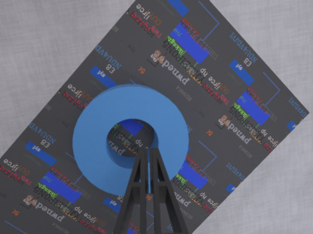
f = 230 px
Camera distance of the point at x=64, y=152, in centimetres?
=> ~15 centimetres
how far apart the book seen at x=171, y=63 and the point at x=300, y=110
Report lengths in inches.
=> ~4 inches
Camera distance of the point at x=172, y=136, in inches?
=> ~6 inches
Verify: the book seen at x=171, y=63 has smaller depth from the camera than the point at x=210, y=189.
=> Yep
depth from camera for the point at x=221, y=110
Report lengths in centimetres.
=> ~16 centimetres
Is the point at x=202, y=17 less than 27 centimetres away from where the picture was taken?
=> Yep
